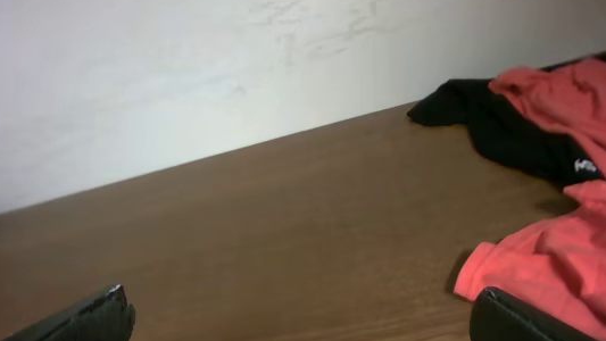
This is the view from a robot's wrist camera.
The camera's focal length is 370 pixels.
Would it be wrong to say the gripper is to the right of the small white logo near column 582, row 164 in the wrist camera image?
Yes.

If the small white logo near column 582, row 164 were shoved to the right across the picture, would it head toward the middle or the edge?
The edge.

